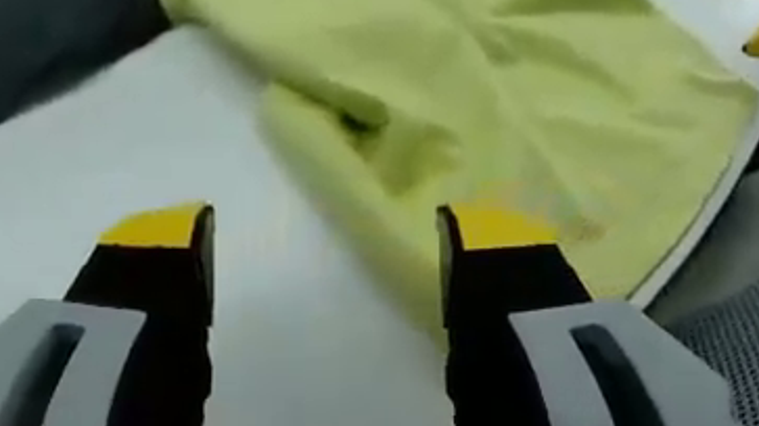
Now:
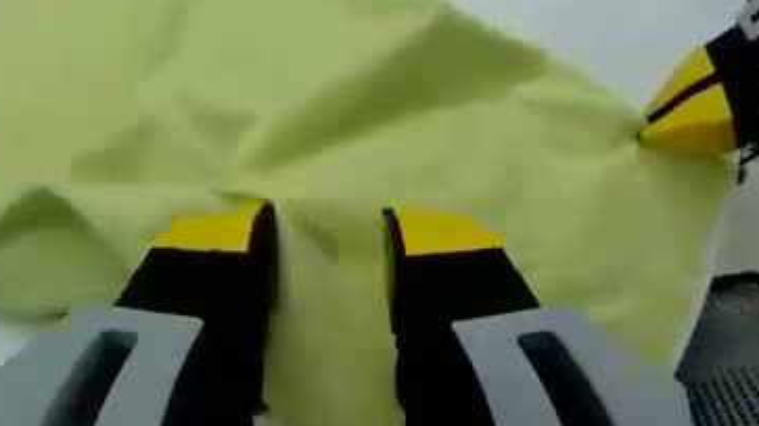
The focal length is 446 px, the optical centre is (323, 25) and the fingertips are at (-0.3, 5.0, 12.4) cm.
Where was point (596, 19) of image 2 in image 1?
[691, 2]
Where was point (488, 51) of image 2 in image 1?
out of view
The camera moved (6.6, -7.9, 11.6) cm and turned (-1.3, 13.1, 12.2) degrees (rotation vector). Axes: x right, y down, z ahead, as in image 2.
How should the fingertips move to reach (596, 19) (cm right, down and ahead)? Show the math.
Match in image 1: (691, 2)
Lens distortion: too large to triangulate
Depth ≈ 22.6 cm
Right of the camera ≈ 16.1 cm
Down from the camera ≈ -0.3 cm
Offset = (right, down, depth) - fingertips = (16.1, -0.3, 22.6) - (-0.3, 5.0, 12.4) = (16.4, -5.3, 10.2) cm
Would the fingertips close on that exact spot? no
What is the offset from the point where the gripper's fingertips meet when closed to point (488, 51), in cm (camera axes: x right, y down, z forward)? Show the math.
Match in image 1: out of view, so can't triangulate
Depth ≈ 19.2 cm
Right of the camera ≈ 7.5 cm
Down from the camera ≈ 1.2 cm
Offset = (right, down, depth) - fingertips = (7.5, 1.2, 19.2) - (-0.3, 5.0, 12.4) = (7.8, -3.8, 6.8) cm
Would the fingertips close on that exact spot? no
